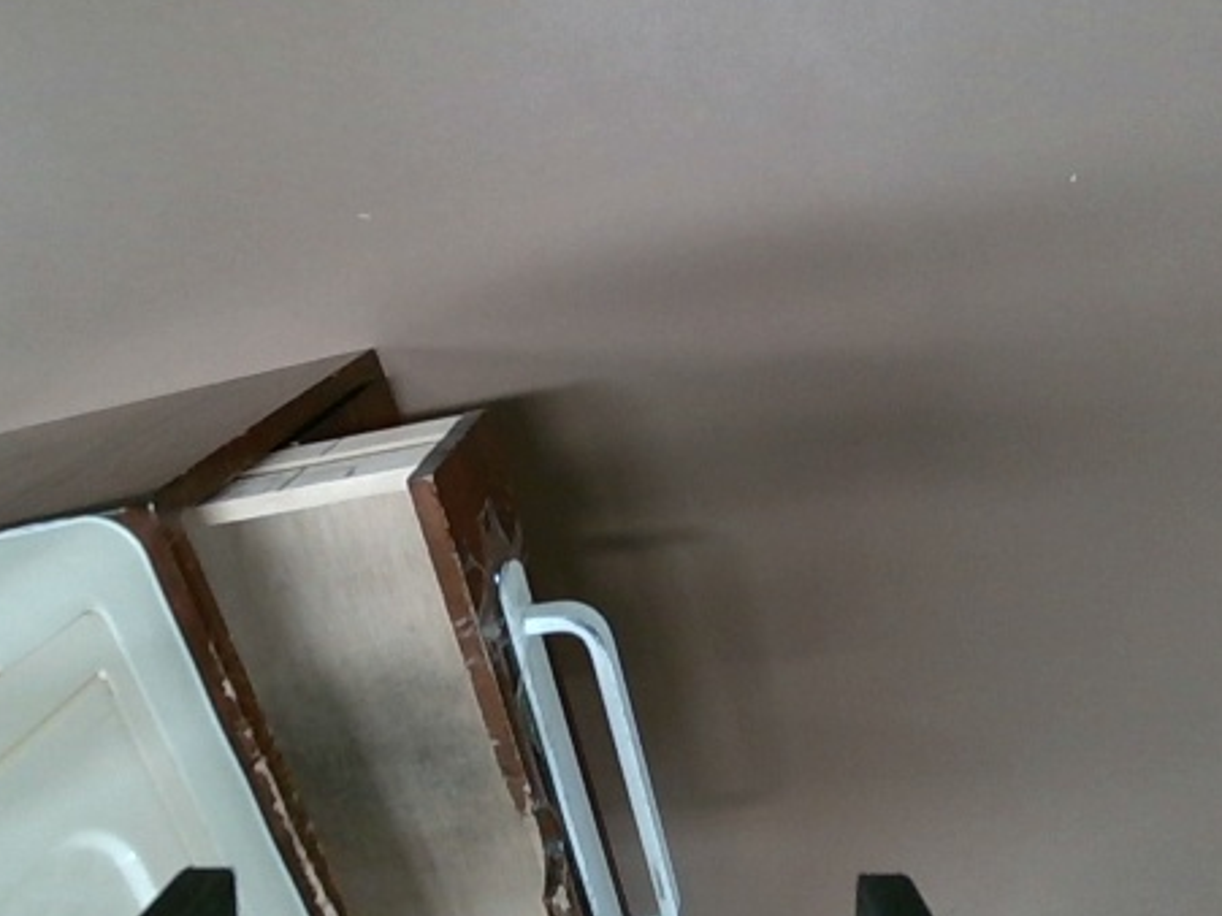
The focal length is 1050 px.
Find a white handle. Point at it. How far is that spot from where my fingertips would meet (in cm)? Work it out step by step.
Where the fingertips would meet: pixel (538, 838), depth ≈ 16.3 cm
White handle: pixel (532, 619), depth ≈ 40.7 cm
Forward = object depth - fingertip depth = 40.7 - 16.3 = 24.4 cm
Right of the fingertips ≈ -2.0 cm
Down from the fingertips ≈ -0.7 cm
Distance = sqrt(forward^2 + right^2 + down^2) = sqrt(24.4^2 + (-2.0)^2 + (-0.7)^2) = 24.5 cm
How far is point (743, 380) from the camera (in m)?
0.524
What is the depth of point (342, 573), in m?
0.447
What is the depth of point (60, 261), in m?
0.558
